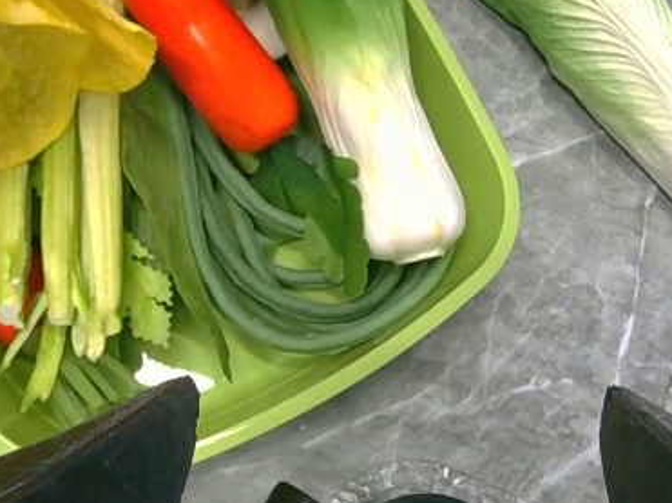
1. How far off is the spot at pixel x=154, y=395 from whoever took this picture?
around 5.3 in
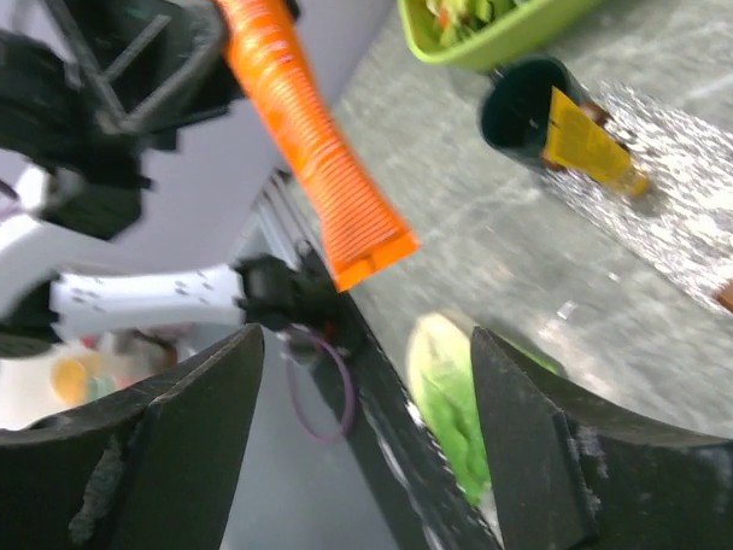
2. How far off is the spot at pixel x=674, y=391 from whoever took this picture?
around 14.5 in
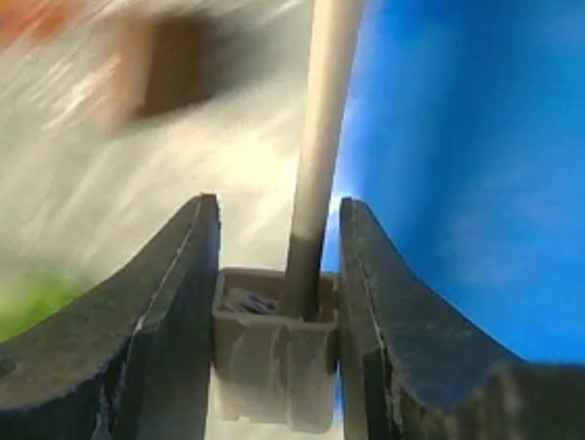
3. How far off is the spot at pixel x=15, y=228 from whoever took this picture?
around 21.3 in
